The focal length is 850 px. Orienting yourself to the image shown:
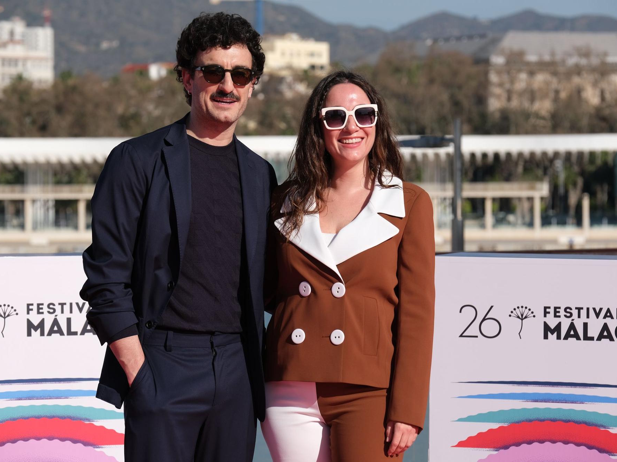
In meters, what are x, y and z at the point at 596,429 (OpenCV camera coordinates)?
(1.30, 0.90, 3.82)

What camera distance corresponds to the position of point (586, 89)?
61195mm

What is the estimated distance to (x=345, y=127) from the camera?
285cm

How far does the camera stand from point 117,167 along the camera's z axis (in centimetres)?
272

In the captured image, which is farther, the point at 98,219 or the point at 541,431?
the point at 541,431

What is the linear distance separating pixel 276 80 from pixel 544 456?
69.2 metres

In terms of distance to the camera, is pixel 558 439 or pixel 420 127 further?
pixel 420 127

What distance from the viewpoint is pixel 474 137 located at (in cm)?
3812

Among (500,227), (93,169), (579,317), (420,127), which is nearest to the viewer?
(579,317)

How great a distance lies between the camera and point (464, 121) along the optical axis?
185 ft

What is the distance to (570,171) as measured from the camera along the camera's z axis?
52025 mm

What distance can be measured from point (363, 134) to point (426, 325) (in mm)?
677

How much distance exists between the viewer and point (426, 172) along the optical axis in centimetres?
4107

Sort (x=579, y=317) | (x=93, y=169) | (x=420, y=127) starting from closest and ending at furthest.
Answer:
(x=579, y=317), (x=93, y=169), (x=420, y=127)

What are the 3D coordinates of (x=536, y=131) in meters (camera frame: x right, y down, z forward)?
(14.66, -6.39, 54.28)

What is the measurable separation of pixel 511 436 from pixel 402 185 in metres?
1.59

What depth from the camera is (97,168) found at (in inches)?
1840

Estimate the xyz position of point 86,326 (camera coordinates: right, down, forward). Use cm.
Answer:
(-104, 45, 400)

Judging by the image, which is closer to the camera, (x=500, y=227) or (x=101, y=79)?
(x=500, y=227)

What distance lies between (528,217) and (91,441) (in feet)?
116

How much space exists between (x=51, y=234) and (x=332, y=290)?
3373 cm

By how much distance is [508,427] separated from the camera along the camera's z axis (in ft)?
12.8

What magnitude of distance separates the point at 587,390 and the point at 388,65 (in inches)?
2441
